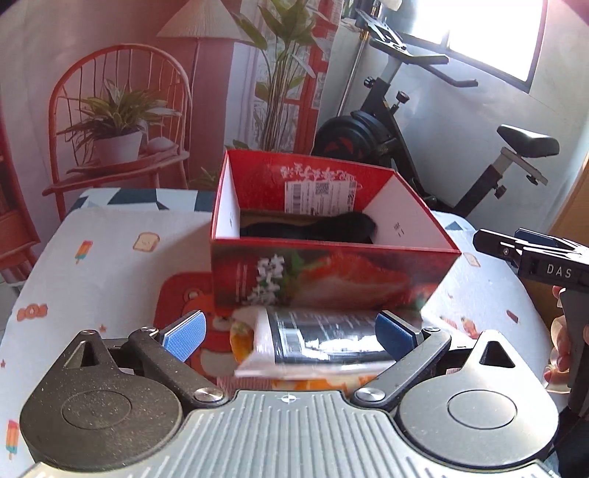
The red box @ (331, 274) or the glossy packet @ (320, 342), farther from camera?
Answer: The red box.
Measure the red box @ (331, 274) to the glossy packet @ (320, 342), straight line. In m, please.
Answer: Roughly 0.099 m.
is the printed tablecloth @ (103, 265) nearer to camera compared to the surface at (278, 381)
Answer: No.
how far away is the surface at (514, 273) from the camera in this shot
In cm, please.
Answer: Roughly 52.2 cm.
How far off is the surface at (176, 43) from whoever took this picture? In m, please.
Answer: Roughly 0.525 m.
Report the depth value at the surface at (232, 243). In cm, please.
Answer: Roughly 25.8 cm.
